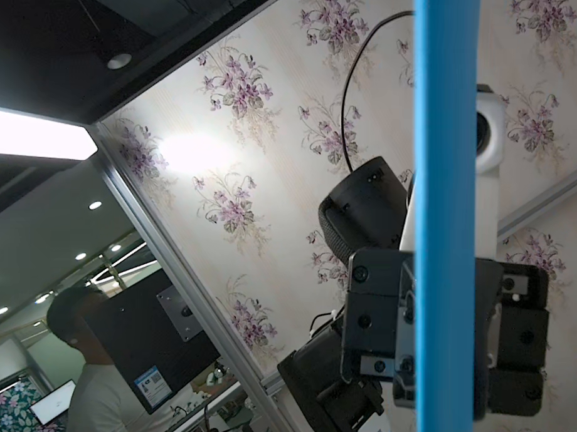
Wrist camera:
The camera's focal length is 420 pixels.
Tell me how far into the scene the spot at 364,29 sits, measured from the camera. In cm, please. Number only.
78.6
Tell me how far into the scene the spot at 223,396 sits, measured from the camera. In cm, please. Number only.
95.6
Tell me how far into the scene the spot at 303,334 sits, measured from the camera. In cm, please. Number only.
84.5
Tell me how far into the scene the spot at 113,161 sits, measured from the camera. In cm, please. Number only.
87.4
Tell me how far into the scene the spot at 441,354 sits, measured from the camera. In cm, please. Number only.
6.8
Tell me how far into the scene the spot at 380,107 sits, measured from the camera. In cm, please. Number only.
79.1
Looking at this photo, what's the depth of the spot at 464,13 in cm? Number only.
6.5
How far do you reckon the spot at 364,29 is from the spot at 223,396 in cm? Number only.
75.8
